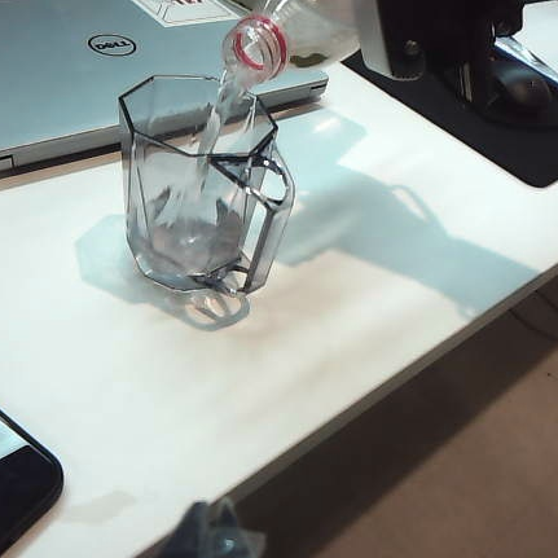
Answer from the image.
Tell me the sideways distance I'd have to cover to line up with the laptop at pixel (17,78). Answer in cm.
left: 18.4
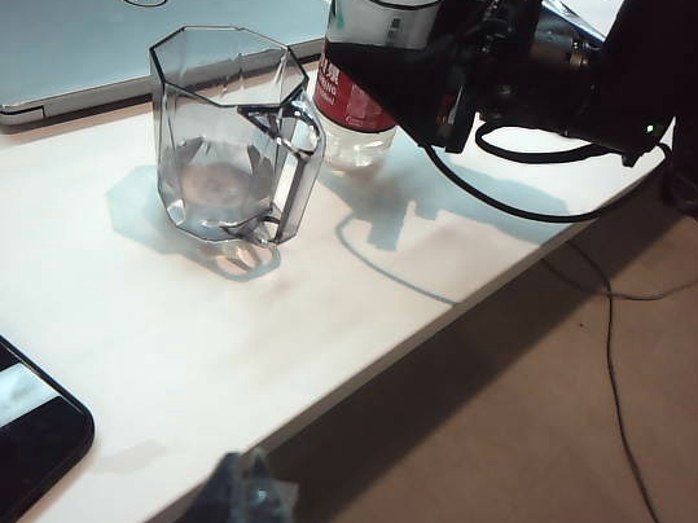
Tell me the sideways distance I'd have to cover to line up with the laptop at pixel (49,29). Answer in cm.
left: 18.4
